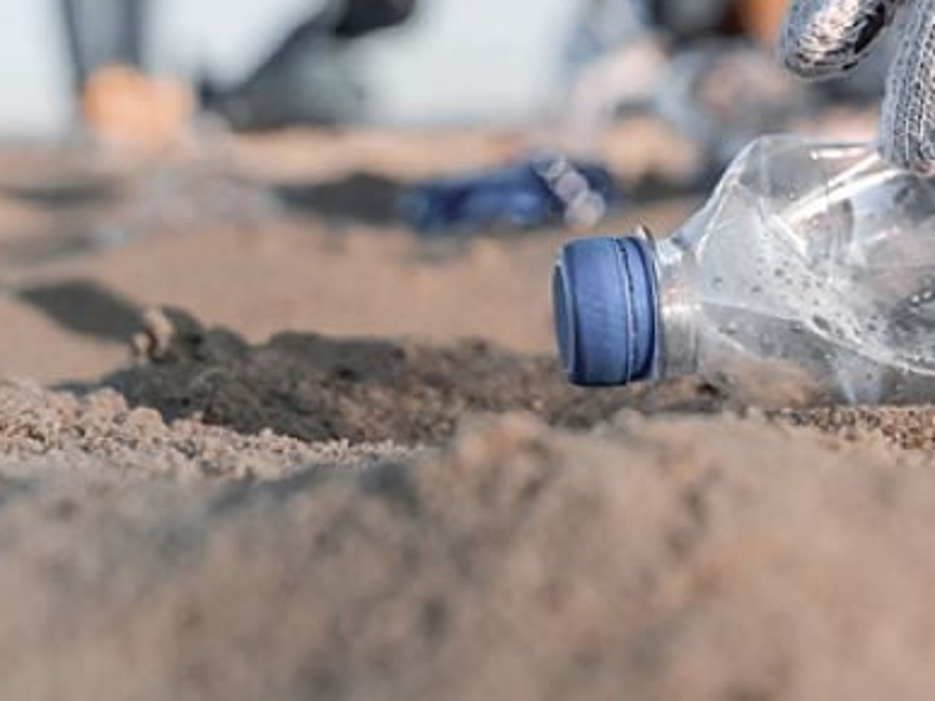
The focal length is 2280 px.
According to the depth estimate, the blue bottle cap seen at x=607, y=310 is 475 millimetres from the camera.
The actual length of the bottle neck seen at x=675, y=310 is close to 30 millimetres.
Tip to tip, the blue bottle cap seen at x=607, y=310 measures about 30 millimetres.
